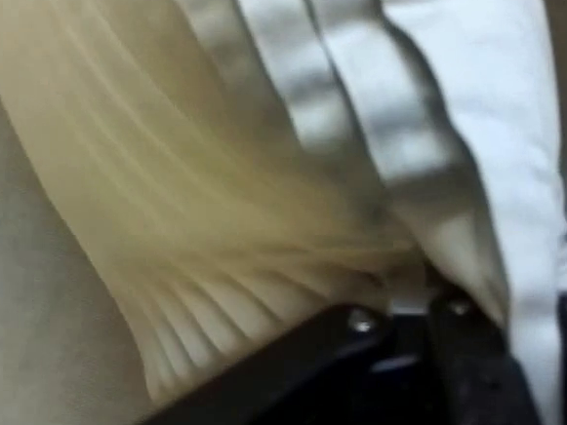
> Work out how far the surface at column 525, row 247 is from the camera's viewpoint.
11.8cm.
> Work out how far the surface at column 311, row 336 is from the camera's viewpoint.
11.6cm.
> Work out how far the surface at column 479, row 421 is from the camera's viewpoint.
8.8cm.
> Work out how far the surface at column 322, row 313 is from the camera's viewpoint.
12.3cm.
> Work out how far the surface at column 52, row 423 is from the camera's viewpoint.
35.9cm.
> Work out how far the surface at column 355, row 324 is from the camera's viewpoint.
11.9cm.
